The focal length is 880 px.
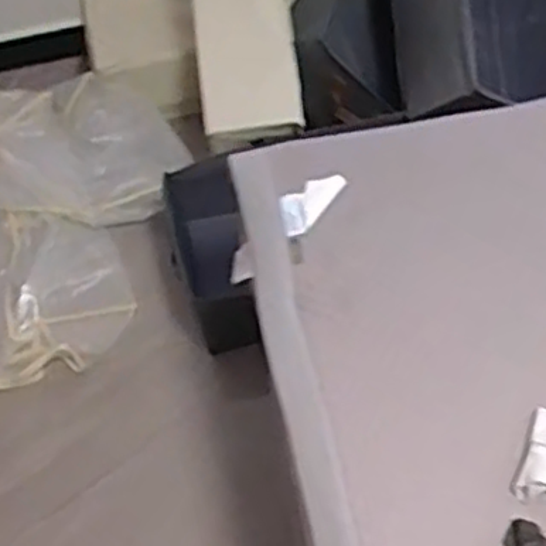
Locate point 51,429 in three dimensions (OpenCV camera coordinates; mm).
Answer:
(-382, 270, 1542)

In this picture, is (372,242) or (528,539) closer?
(528,539)

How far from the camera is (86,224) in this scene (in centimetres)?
164.9

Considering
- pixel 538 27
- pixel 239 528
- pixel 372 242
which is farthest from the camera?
pixel 538 27

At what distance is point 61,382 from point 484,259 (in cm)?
85.4

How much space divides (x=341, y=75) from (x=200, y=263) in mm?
424

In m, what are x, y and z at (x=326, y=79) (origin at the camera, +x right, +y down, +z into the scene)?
(0.092, -0.332, 1.512)

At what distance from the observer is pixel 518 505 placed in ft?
2.830

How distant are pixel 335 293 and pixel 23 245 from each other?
0.796 meters

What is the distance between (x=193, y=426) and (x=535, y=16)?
1033 mm

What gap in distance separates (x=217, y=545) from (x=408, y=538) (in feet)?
1.846

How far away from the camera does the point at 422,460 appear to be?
2.945 feet

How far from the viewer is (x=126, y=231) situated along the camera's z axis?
1651 mm

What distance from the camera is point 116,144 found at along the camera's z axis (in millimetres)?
1744

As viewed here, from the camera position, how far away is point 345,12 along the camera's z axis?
5.644ft

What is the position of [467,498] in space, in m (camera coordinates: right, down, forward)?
(0.196, 0.227, 0.872)

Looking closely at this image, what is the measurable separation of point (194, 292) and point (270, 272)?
539mm

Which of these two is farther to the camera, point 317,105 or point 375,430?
point 317,105

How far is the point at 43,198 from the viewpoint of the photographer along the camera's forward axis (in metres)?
1.728

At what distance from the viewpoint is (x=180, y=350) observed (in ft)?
5.168

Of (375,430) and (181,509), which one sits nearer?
(375,430)

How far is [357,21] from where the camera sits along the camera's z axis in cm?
174.4

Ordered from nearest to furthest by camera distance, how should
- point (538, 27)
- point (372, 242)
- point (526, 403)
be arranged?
point (526, 403), point (372, 242), point (538, 27)
